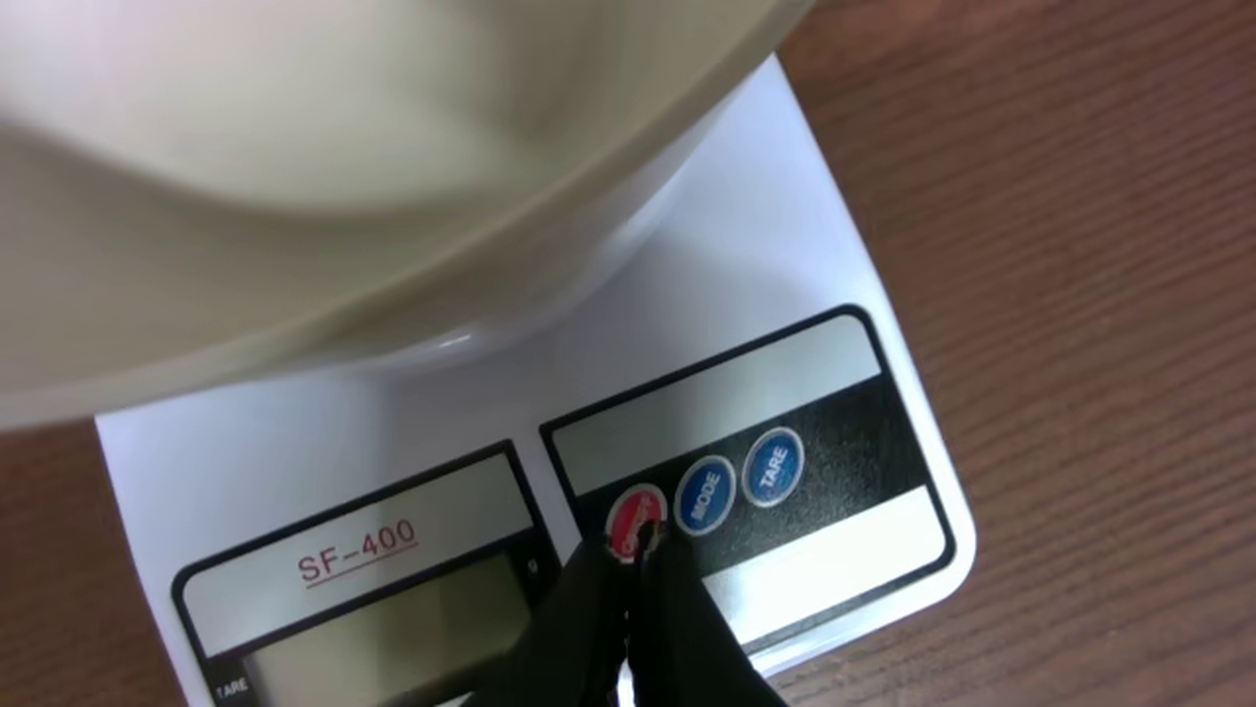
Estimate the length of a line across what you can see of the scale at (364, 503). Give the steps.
Physical size: about 14.8 cm
Edge pixels: (168, 647), (891, 313)
Size in pixels = sqrt((891 - 168)^2 + (647 - 313)^2) = 796 px
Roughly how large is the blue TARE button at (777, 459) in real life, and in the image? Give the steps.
Physical size: about 1.5 cm
Edge pixels: (756, 503), (792, 431)
Size in pixels = sqrt((792 - 756)^2 + (503 - 431)^2) = 80 px
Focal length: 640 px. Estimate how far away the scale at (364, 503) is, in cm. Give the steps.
Distance = focal length * physical size / size in pixels = 640 * 14.8 / 796 = 11.9 cm
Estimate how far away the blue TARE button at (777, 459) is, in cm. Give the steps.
Distance = focal length * physical size / size in pixels = 640 * 1.5 / 80 = 12.0 cm
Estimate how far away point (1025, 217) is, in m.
0.149
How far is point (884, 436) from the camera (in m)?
0.123
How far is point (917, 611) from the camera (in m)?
0.137
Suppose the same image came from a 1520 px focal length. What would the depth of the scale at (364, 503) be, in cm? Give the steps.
Distance = focal length * physical size / size in pixels = 1520 * 14.8 / 796 = 28.3 cm
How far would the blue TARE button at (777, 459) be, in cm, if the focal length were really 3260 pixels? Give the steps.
Distance = focal length * physical size / size in pixels = 3260 * 1.5 / 80 = 61.1 cm
